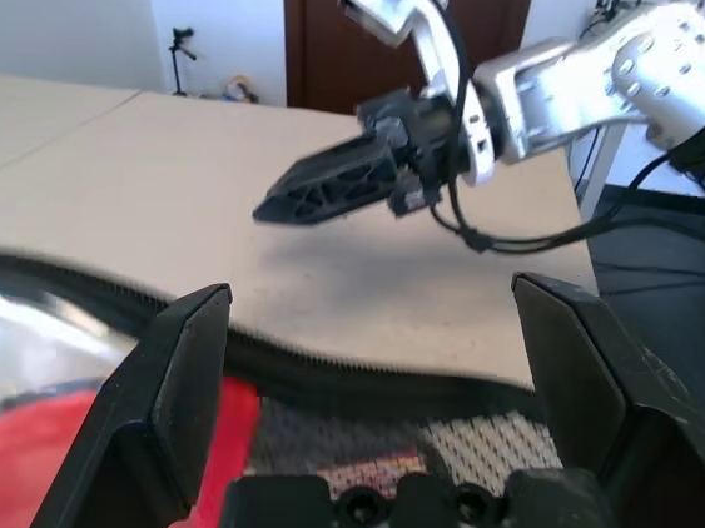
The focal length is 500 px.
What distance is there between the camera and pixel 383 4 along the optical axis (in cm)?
25.3

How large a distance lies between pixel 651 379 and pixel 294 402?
23.0 centimetres

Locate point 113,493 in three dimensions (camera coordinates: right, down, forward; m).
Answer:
(-0.035, 0.034, 0.070)

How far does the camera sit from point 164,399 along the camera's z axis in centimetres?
8.1

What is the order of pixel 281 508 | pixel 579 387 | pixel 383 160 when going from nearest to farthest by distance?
1. pixel 281 508
2. pixel 579 387
3. pixel 383 160

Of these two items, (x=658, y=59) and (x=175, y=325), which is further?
(x=658, y=59)

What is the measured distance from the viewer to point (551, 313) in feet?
0.338

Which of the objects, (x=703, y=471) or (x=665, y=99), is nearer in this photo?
(x=703, y=471)

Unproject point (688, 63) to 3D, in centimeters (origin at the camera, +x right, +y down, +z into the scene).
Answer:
(16.9, -10.1, 25.6)

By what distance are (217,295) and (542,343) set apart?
0.244 feet

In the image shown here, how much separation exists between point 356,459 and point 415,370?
0.090m

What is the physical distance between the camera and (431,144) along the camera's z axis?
0.261 meters

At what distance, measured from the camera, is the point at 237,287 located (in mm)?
391

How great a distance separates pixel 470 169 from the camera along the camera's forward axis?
0.898ft

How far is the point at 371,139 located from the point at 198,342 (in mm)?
185

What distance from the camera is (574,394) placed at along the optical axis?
0.296 ft

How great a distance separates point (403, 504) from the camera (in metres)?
0.062

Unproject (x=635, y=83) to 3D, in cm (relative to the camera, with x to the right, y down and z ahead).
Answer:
(14.6, -9.4, 26.1)

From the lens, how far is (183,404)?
0.089 metres

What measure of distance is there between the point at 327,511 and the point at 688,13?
0.983 feet

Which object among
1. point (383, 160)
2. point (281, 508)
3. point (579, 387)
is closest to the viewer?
point (281, 508)

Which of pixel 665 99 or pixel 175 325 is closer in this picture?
pixel 175 325

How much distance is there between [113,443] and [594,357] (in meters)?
0.078
